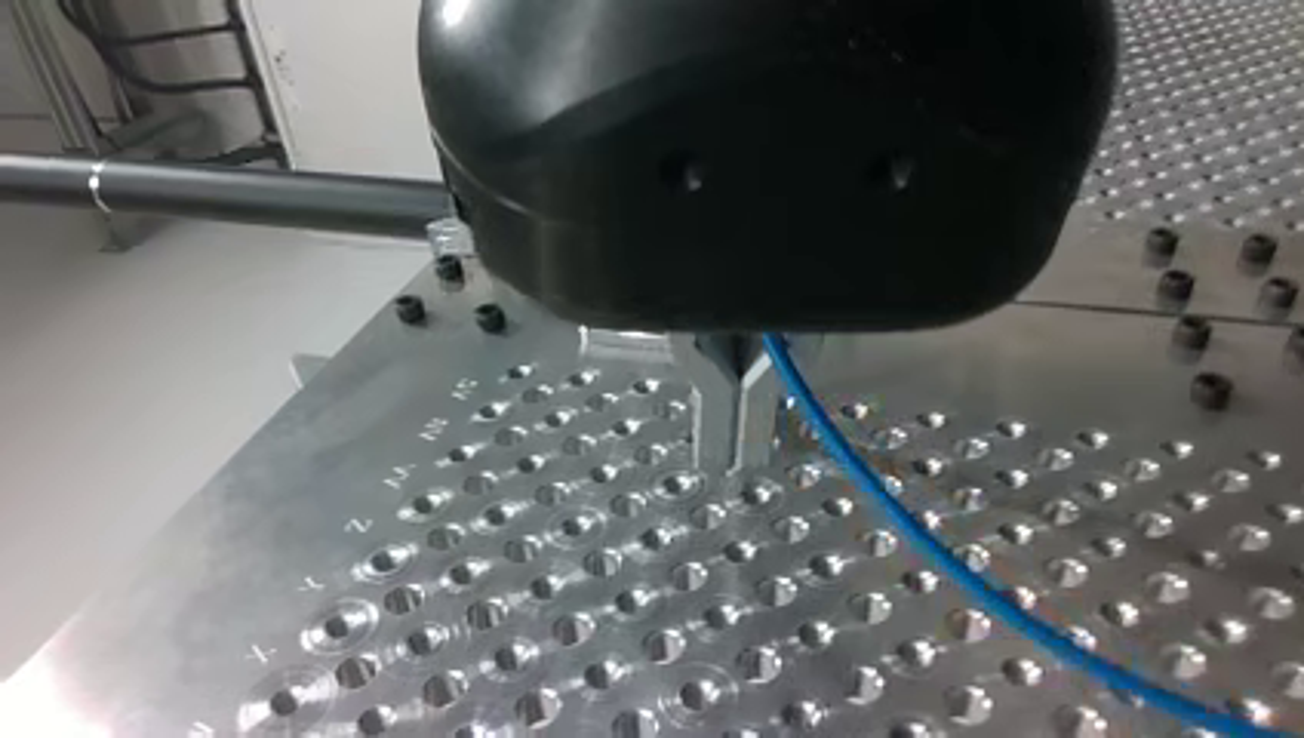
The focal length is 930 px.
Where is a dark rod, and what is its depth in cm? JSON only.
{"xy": [373, 207], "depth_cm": 47.4}
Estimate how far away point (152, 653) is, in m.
0.205
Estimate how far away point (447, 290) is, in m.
0.332
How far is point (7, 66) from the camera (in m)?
2.149
